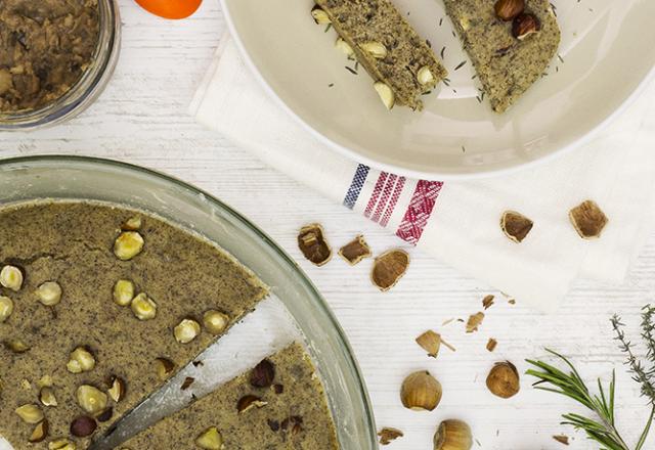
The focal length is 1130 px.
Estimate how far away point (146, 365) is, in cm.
52.4
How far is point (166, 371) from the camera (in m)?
0.520
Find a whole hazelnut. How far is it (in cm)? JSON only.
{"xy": [421, 392], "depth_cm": 52.0}
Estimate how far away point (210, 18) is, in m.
0.507
